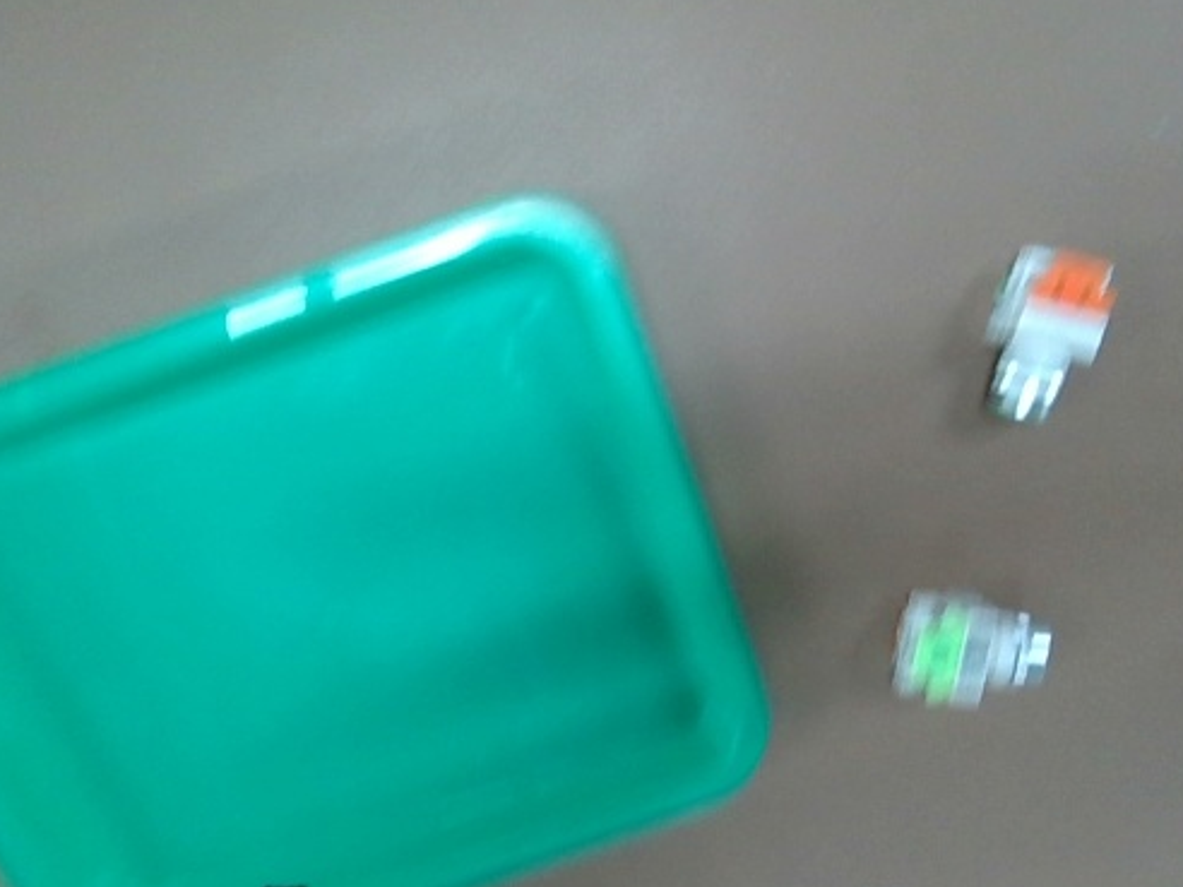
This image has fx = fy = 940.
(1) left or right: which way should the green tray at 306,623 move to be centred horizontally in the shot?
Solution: right
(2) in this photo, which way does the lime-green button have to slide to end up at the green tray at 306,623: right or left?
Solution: left
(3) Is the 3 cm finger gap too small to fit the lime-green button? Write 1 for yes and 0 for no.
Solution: 1
